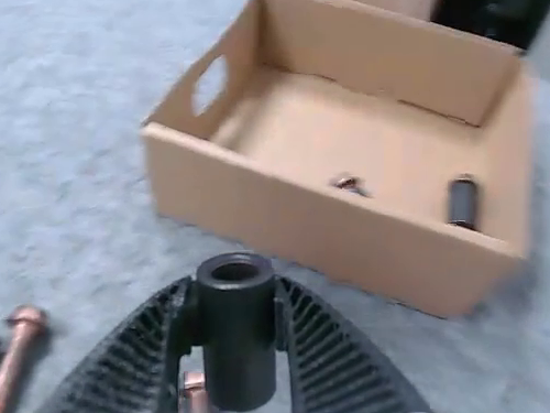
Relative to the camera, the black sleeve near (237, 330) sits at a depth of 12.3 centimeters.
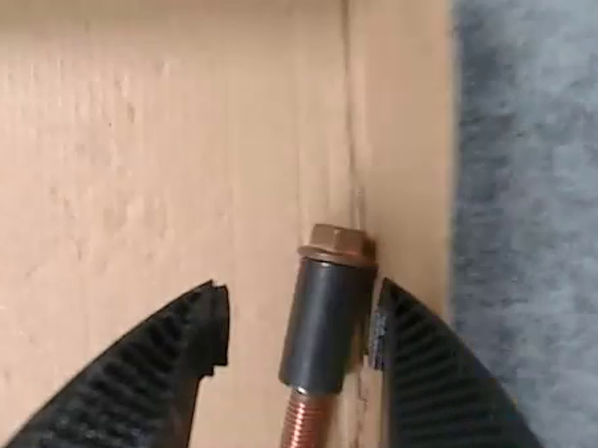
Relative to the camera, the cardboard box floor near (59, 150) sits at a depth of 17.4 centimeters.
